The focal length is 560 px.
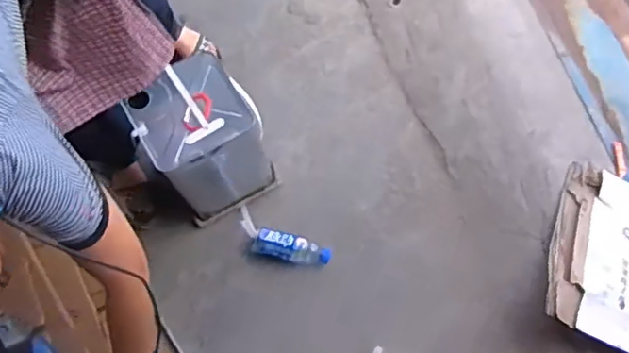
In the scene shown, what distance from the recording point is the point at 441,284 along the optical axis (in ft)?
4.662

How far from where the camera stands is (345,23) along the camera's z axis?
1.693 m

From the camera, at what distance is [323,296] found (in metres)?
1.474

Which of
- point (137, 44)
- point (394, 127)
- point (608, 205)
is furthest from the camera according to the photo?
point (394, 127)

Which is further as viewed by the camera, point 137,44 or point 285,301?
point 285,301

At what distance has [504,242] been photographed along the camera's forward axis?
1.388m

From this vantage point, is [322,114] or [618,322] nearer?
[618,322]

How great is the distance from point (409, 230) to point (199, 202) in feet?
1.821

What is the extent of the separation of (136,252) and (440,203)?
88.8 centimetres

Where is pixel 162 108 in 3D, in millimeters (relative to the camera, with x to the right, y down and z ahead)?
(-332, -149, 1280)

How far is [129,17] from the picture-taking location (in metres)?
1.091

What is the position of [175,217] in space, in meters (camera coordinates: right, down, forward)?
(-0.375, 0.115, 1.558)

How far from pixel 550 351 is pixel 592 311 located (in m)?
0.141

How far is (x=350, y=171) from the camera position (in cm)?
157.3

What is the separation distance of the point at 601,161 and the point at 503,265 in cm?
42.1

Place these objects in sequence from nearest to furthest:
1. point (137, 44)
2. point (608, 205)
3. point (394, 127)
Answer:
point (137, 44) → point (608, 205) → point (394, 127)

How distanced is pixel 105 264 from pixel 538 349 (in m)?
1.011

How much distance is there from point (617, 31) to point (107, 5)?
1464mm

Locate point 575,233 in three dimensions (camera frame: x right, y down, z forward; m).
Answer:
(0.660, 0.144, 1.348)

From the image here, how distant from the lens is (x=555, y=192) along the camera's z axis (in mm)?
1410

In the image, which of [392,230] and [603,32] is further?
[603,32]

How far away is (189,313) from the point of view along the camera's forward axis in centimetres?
141.4

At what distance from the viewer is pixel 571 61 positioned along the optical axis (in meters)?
1.606
